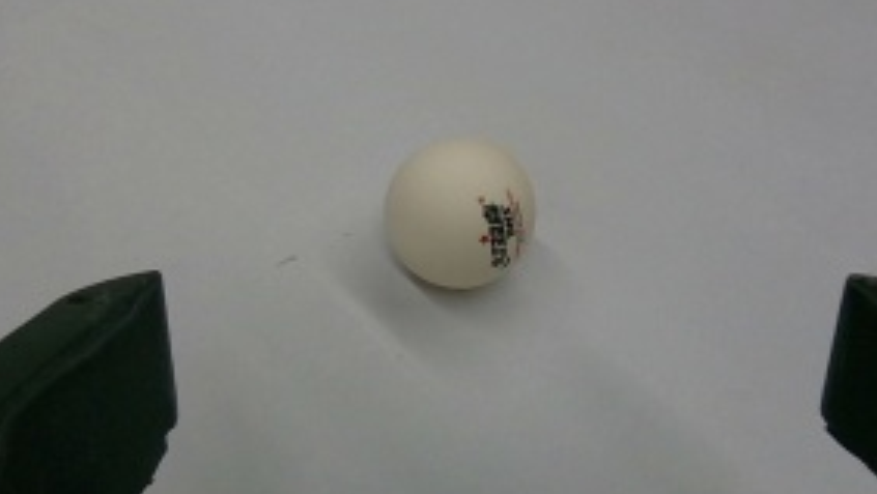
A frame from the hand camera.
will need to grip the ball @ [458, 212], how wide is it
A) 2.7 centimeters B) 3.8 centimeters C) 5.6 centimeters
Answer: B
